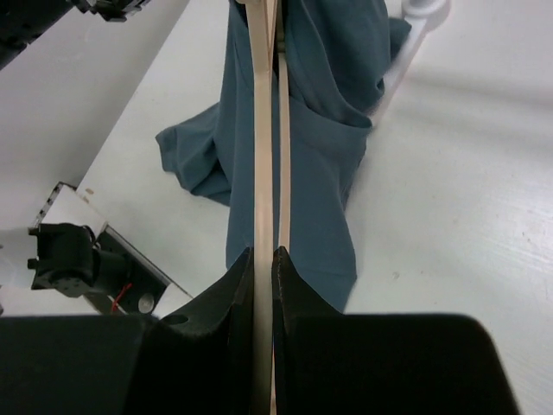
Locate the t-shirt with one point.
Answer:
[320, 173]

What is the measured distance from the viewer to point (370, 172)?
417 millimetres

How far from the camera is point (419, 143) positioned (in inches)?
15.75

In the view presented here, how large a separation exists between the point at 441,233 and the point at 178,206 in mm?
386

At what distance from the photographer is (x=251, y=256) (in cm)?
13.1

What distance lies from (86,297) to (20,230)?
0.205 m

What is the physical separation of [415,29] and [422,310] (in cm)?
34.1

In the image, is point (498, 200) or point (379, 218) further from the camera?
point (379, 218)

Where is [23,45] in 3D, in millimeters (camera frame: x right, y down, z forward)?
(-170, -110, 226)

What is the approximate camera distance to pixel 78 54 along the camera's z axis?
25.73 inches

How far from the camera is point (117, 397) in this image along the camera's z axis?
0.099ft

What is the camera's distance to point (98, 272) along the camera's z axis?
0.491m

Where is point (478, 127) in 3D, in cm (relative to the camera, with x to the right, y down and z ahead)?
(22.2, -9.1, 37.5)

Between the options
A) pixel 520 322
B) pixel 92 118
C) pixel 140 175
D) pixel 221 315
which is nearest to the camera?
pixel 221 315

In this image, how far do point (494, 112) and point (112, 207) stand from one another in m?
0.610

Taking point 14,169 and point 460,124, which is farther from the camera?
point 14,169

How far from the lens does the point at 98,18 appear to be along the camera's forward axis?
0.650 meters

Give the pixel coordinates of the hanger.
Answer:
[260, 130]

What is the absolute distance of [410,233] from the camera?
1.225 feet
